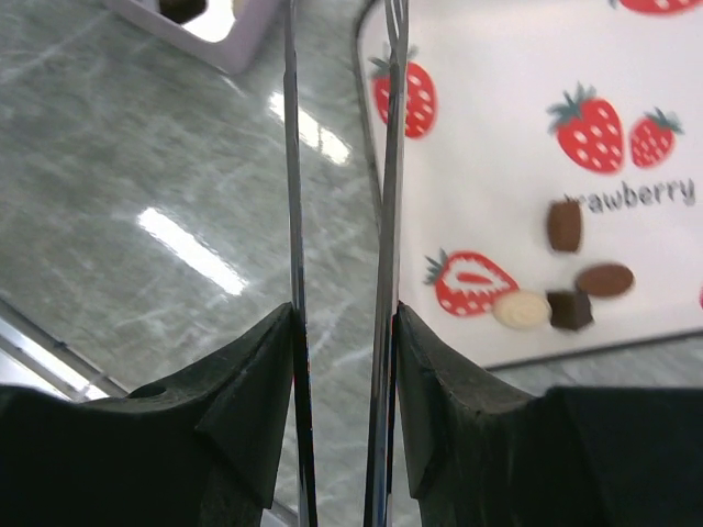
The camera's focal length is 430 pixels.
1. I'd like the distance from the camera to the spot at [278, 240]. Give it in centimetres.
30.0 centimetres
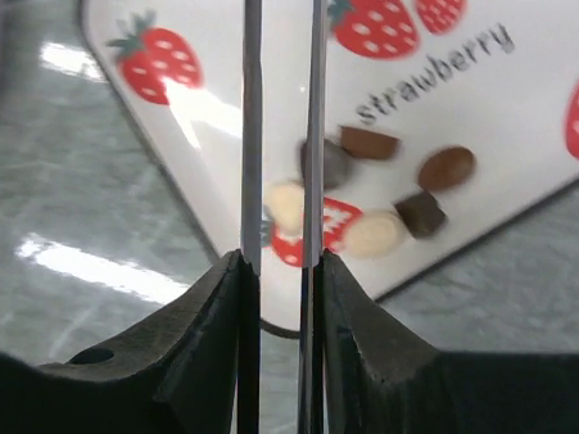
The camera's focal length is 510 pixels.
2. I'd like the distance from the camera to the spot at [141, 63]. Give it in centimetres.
31.2 centimetres
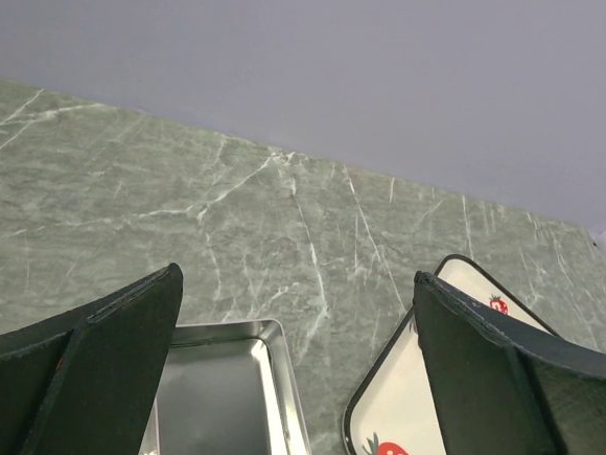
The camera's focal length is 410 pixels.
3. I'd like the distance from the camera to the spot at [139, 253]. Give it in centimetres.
42.5 centimetres
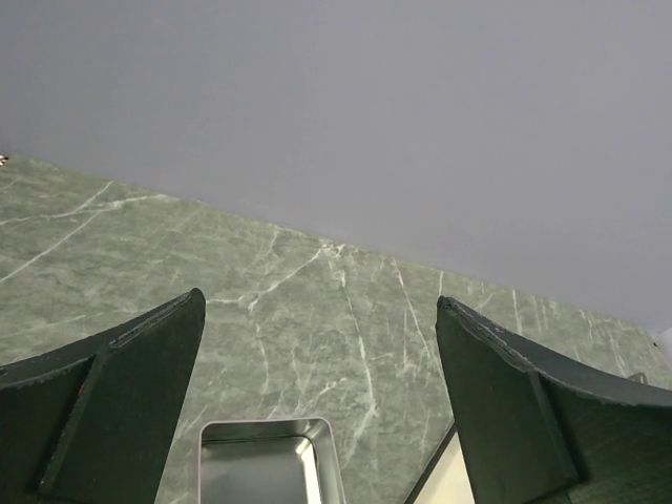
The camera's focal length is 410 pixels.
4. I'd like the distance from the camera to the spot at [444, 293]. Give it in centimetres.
64.6 centimetres
